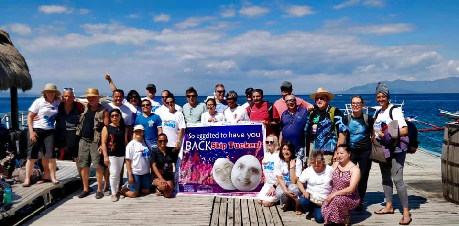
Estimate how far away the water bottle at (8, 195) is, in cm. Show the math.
Edges: (7, 187), (7, 203)
True size ≈ 22.8 cm
Size in pixels = 203 − 187 = 16 px
Focal length ≈ 330 px
Distance = focal length × true size ÷ size in pixels = 330 × 22.8 ÷ 16 = 470.2 cm
